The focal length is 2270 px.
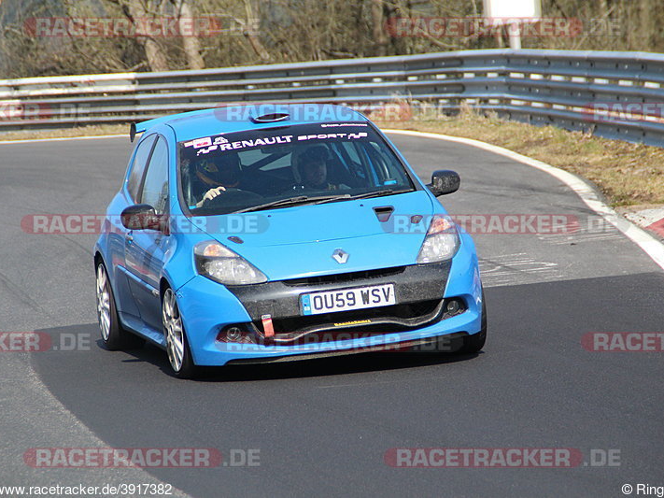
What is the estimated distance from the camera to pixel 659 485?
8.44 m

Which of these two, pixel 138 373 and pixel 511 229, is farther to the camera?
pixel 511 229

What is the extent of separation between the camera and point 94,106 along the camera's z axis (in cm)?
5422

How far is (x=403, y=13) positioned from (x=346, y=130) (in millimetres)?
47383

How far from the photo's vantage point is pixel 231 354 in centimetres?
1241

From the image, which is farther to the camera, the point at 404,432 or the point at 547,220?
the point at 547,220

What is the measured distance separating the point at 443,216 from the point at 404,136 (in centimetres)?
2659

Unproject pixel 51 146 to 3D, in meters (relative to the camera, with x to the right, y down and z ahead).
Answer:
(-5.83, -2.14, 47.26)

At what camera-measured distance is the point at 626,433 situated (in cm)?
978

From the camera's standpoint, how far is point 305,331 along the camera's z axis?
12.2 metres

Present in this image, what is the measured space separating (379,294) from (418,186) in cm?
231

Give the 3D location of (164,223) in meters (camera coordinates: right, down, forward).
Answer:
(-1.02, -0.15, 13.89)

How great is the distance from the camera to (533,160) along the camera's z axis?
103 ft

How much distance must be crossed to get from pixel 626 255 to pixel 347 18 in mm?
48027

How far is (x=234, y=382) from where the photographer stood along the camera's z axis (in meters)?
12.9

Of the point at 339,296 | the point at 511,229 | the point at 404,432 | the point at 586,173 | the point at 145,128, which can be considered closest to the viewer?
the point at 404,432

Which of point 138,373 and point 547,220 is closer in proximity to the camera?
point 138,373

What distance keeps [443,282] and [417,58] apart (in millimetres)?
31629

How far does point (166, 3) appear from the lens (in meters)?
68.0

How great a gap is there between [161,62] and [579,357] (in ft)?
190

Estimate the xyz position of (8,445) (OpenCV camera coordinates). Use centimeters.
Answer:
(-155, 94, 1089)

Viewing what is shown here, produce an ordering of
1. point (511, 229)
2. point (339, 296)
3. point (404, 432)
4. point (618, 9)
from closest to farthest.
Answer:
1. point (404, 432)
2. point (339, 296)
3. point (511, 229)
4. point (618, 9)

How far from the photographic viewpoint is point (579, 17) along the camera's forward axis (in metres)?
59.2
